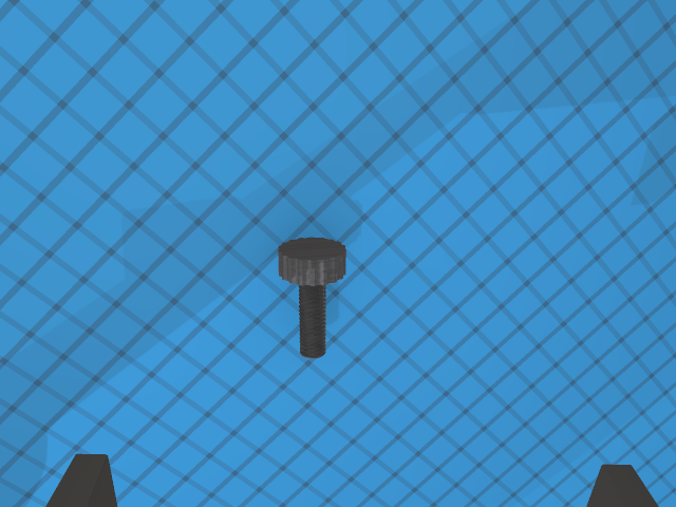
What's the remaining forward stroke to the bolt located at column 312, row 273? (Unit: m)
Close to 0.056 meters.
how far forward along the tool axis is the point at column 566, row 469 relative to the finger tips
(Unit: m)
0.078 meters.
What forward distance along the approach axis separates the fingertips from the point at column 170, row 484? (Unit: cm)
5.5 centimeters in the pointing direction.
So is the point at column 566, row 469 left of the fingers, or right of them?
I'd say right.
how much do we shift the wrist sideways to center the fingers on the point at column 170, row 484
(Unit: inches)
About 2.3 inches to the left.
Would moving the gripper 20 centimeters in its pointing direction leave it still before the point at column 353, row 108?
No.
